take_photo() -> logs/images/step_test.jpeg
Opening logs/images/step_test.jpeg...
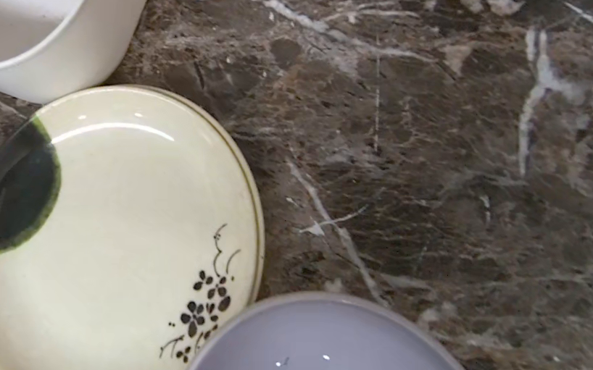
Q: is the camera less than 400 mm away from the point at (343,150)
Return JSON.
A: {"estimate": true}
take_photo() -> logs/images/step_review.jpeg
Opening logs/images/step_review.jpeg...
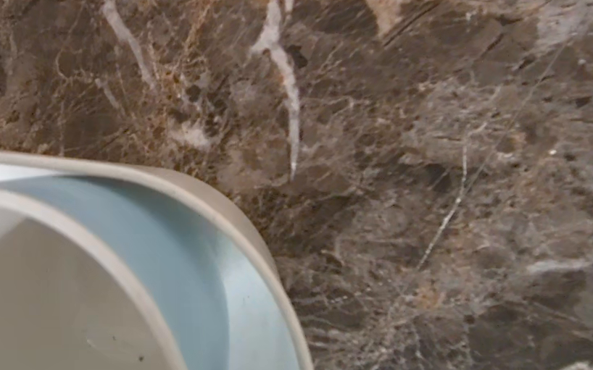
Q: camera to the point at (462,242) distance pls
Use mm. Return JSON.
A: {"estimate_mm": 185}
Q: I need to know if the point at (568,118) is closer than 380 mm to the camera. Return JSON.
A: {"estimate": true}
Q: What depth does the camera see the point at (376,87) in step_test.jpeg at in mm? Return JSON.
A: {"estimate_mm": 265}
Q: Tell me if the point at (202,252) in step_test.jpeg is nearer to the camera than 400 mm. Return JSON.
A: {"estimate": true}
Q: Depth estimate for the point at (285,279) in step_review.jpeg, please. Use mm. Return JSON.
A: {"estimate_mm": 184}
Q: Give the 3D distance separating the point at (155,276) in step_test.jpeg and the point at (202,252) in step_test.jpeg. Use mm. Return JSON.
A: {"estimate_mm": 27}
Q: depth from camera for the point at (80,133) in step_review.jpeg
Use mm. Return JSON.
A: {"estimate_mm": 176}
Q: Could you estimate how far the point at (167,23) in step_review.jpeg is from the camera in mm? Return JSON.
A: {"estimate_mm": 174}
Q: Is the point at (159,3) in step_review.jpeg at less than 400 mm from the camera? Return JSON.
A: {"estimate": true}
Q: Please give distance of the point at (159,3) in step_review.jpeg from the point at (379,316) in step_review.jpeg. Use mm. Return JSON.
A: {"estimate_mm": 132}
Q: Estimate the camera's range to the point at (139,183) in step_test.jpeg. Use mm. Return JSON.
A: {"estimate_mm": 242}
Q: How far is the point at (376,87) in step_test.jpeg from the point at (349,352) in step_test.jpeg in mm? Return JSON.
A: {"estimate_mm": 122}
